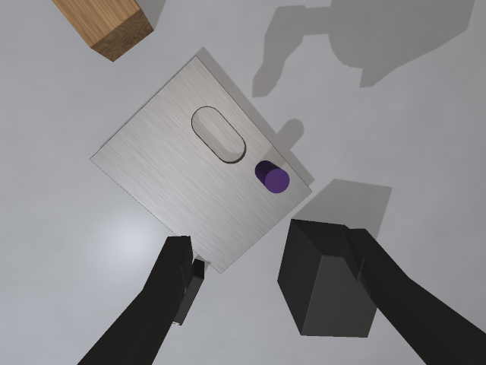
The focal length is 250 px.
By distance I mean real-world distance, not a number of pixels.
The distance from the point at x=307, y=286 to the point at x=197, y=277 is 9.2 centimeters.
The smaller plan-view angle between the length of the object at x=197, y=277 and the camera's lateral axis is 64 deg.
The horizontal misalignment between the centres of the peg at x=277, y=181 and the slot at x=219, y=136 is 4.9 centimeters.
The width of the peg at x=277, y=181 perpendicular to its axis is 1.8 centimeters.
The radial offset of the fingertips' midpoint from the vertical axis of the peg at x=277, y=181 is 2.6 centimeters.
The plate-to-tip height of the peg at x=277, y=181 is 4.0 centimeters.
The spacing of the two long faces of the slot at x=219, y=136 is 2.6 centimeters.
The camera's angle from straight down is 16 deg.
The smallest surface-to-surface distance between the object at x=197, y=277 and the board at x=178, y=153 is 0.7 centimeters.
